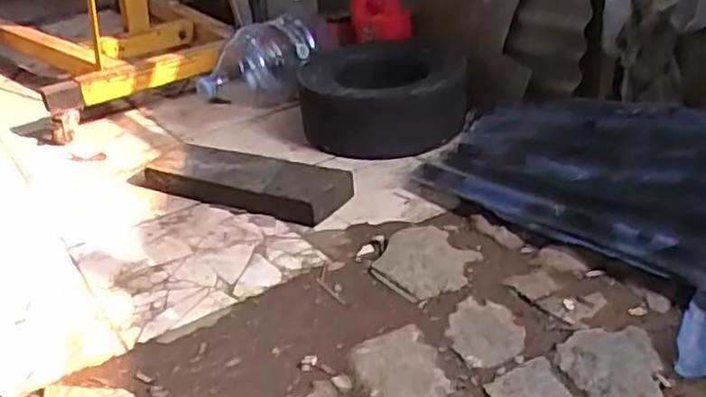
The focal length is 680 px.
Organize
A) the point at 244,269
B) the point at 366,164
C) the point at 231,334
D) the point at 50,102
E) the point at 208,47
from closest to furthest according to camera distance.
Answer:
1. the point at 231,334
2. the point at 244,269
3. the point at 366,164
4. the point at 50,102
5. the point at 208,47

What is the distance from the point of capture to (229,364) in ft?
3.457

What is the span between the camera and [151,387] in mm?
1022

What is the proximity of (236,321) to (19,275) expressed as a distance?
0.519 meters

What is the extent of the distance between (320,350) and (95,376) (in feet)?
1.155

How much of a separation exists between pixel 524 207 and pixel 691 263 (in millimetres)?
337

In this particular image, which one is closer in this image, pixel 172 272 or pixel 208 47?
pixel 172 272

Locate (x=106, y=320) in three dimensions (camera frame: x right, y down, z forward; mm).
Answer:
(-432, 215, 1187)

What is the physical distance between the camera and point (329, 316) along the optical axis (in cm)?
116.4

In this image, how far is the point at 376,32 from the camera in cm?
188.8

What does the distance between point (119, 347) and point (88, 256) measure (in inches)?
12.34

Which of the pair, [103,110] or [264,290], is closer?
[264,290]

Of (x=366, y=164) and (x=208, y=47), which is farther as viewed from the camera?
(x=208, y=47)

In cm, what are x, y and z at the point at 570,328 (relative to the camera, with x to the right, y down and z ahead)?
(33.0, 19.8, 102.7)

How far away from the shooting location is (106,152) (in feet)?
6.123

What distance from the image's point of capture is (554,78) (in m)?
1.535

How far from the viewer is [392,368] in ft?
3.328

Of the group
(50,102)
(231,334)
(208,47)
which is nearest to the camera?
(231,334)

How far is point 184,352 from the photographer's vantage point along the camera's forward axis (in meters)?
1.097

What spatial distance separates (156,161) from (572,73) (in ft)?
3.303

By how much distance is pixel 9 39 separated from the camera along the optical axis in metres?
2.319

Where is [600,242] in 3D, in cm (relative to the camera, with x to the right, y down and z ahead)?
(42.5, 7.5, 115.9)

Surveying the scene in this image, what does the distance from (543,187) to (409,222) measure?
0.276 m
